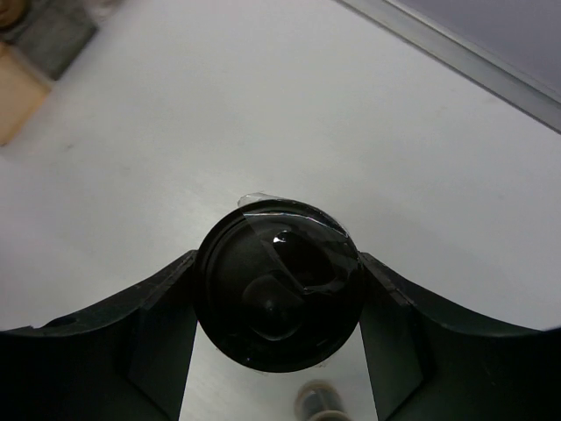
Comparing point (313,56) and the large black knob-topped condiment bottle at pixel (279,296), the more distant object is point (313,56).
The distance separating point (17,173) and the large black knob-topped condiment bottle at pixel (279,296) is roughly 327 mm.
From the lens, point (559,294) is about 307 mm away.
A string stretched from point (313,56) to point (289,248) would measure 289 mm.
